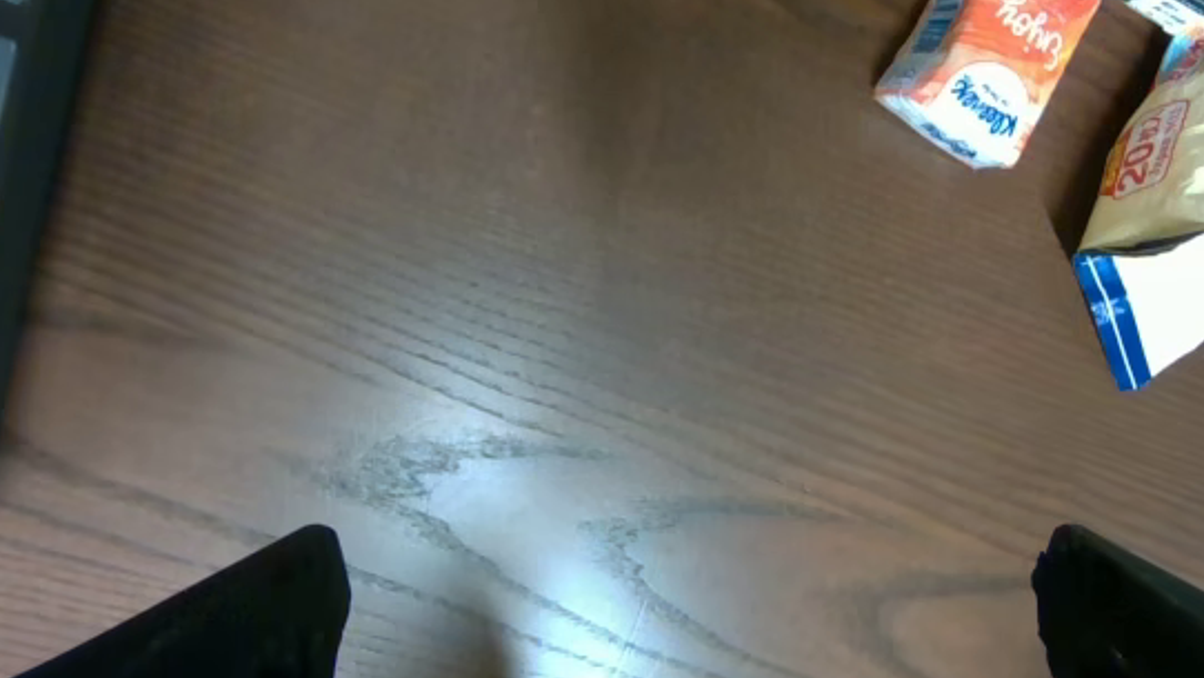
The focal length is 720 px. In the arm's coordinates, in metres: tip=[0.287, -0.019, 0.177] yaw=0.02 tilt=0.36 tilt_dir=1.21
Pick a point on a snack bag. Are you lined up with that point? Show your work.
Snack bag: pixel (969, 81)
Going straight down, the gripper lands at: (613, 344)
Offset right in the image ≈ 0.120 m
Offset up in the image ≈ 0.096 m
Image right, in the arm's axes = (cos(yaw), sin(yaw)) = (cos(0.02), sin(0.02)) = (1.000, 0.020)
Image up, in the arm's axes = (-sin(yaw), cos(yaw)) = (-0.020, 1.000)
Move = offset right × image right + offset up × image up = 0.120 × (1.000, 0.020) + 0.096 × (-0.020, 1.000) = (0.118, 0.098) m
Target = tip + move = (0.287, -0.019) + (0.118, 0.098) = (0.405, 0.079) m
Distance to move = √(0.118² + 0.098²) = 0.153 m
Lined up (within 0.02 m)? 0.153 ≥ 0.02, so no
